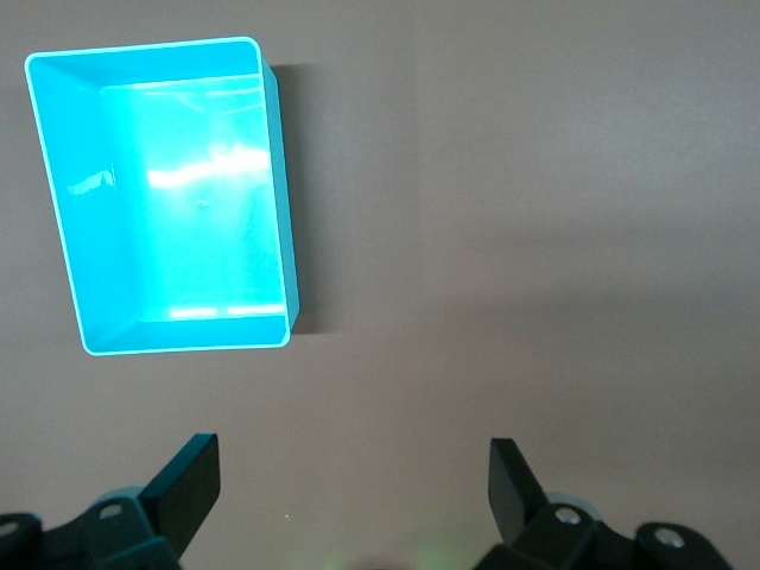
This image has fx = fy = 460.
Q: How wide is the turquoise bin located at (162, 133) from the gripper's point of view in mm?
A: 249
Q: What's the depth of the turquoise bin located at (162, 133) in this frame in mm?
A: 566
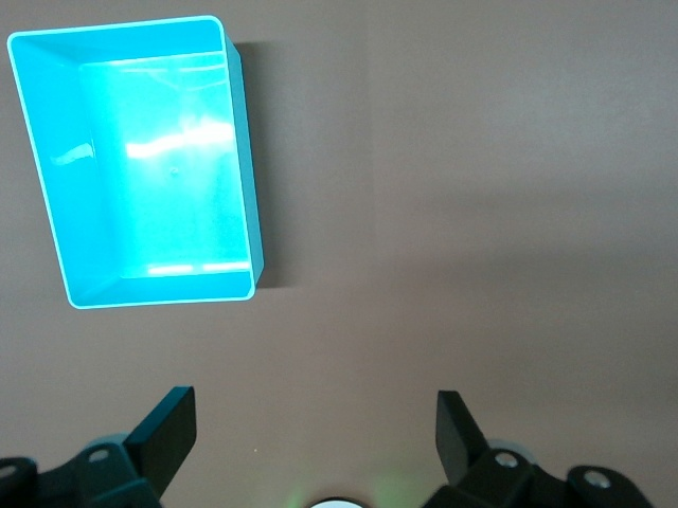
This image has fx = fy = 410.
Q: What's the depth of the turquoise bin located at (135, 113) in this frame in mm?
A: 555
